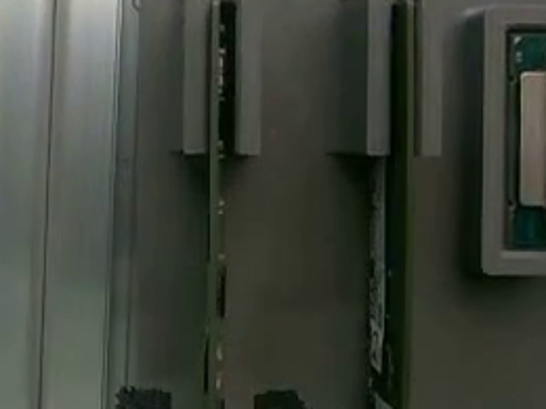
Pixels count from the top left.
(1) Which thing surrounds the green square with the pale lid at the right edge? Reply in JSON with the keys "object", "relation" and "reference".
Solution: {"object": "green square with pale lid", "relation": "in", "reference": "grey frame"}
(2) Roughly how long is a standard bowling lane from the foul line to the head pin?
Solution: A standard bowling lane is about 18.3 metres (60 feet) from the foul line to the head pin.
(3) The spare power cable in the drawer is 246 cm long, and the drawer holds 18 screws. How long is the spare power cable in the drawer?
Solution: The spare power cable is 246 cm long.
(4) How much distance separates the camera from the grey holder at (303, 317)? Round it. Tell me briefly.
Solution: The grey holder at (303, 317) sits about 19 centimetres away.
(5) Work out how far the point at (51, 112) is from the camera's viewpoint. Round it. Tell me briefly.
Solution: 19 centimetres.
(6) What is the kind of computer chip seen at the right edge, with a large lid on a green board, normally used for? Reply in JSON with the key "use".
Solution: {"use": "running a computer's instructions and calculations"}
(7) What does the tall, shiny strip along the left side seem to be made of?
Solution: Metal, probably aluminium
